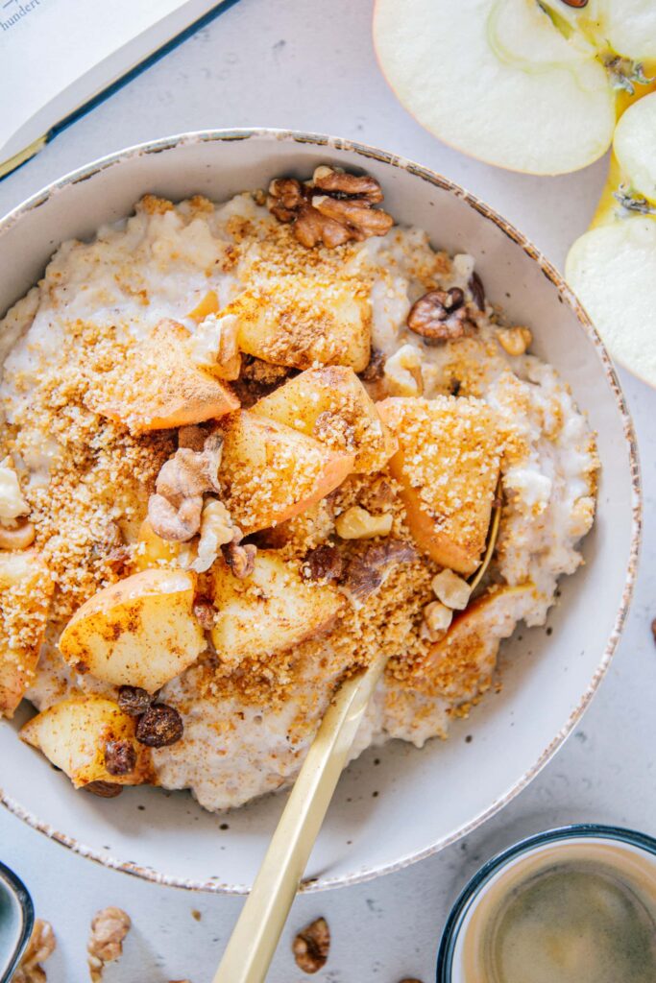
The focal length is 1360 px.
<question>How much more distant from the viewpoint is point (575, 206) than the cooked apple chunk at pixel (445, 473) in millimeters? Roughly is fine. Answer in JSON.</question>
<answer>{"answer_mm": 50}</answer>
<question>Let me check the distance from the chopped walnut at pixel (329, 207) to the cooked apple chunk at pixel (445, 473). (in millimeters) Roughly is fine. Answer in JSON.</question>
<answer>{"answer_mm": 73}</answer>
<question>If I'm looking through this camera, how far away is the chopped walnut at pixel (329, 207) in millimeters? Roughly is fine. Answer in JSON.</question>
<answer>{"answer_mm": 340}</answer>
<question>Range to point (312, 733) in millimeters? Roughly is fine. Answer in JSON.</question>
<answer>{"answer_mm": 337}</answer>
